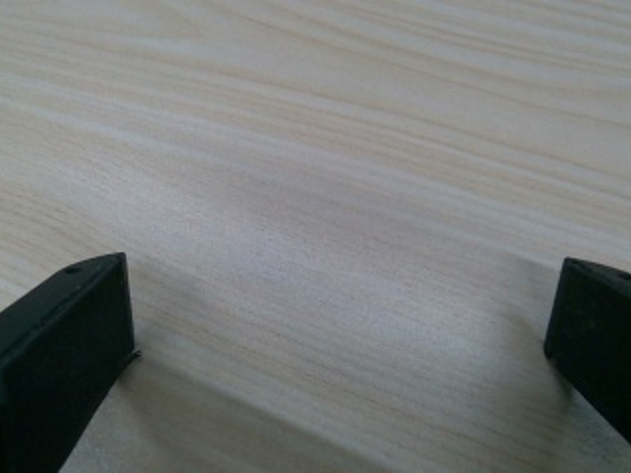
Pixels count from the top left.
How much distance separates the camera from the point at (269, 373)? 96 millimeters
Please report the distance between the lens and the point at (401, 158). 122 millimeters
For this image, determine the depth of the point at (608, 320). 76 millimeters
